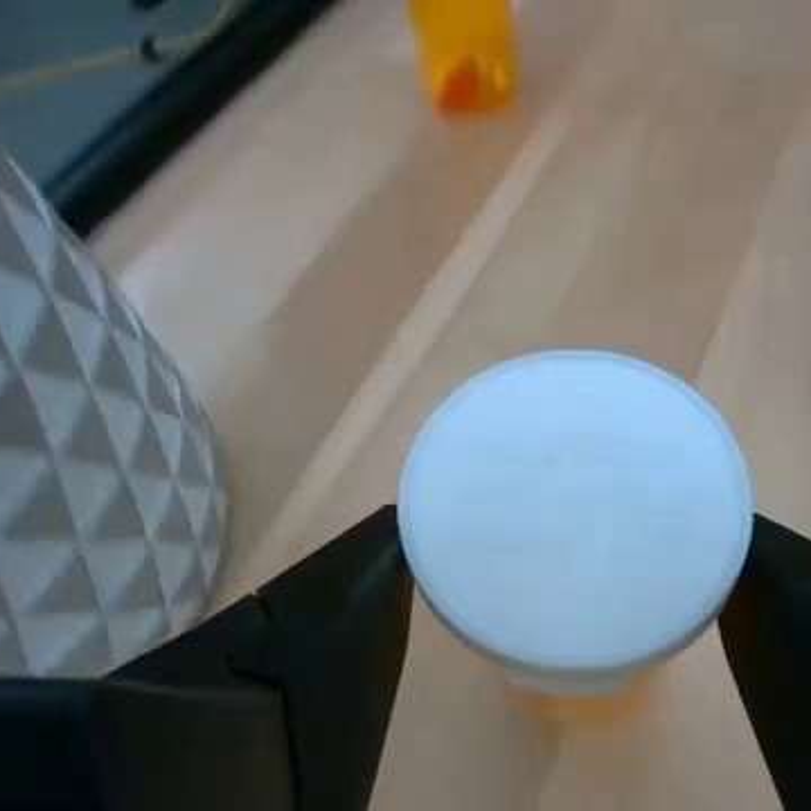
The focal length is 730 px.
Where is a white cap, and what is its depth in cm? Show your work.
Location: (575, 503)
Edge pixels: (399, 512), (751, 512)
Size in the image = 751 − 399 = 352 px
True size ≈ 4.5 cm
Depth = focal length × true size / size in the image = 730 × 4.5 / 352 = 9.3 cm
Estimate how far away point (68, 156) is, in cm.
29.5
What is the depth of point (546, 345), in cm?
22.9
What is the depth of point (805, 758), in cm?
7.7
